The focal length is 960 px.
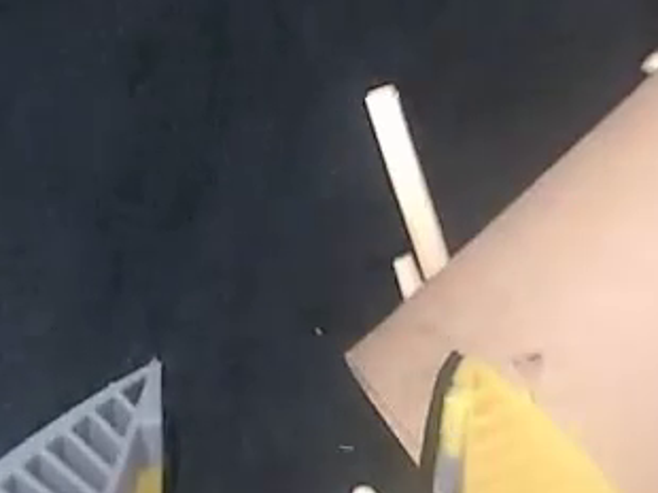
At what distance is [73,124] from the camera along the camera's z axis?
0.20 m

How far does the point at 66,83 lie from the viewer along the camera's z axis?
0.643 feet

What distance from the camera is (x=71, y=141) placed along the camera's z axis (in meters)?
0.20

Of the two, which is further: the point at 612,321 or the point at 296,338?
the point at 296,338

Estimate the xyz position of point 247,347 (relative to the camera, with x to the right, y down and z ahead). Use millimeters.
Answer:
(-17, 21, 202)

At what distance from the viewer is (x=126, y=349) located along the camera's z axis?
0.660 feet

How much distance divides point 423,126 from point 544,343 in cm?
6.4

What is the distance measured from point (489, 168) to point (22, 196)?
9.7cm

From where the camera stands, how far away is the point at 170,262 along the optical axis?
7.88 inches

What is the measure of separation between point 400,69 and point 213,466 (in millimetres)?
92

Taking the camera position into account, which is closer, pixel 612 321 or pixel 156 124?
pixel 612 321

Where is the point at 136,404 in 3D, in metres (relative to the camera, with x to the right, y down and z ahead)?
(-0.025, 0.020, 0.123)

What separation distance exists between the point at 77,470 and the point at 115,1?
0.12m

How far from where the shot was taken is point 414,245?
0.20 m

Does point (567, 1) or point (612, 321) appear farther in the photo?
point (567, 1)

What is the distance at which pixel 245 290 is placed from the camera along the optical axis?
201 millimetres

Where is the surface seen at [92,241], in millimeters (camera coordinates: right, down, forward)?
(-49, -1, 199)

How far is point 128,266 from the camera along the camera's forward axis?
200mm

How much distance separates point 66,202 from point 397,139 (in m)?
0.07

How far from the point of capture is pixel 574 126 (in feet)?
0.66
